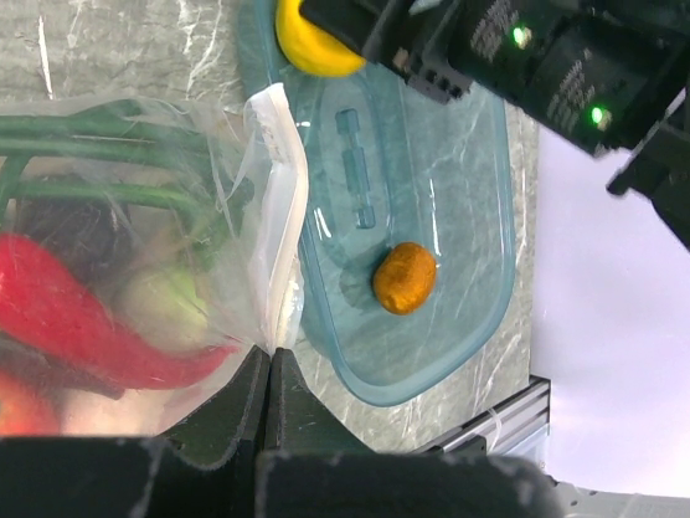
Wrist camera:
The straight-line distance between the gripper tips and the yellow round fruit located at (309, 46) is 27 cm.
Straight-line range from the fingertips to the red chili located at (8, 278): 19 cm.
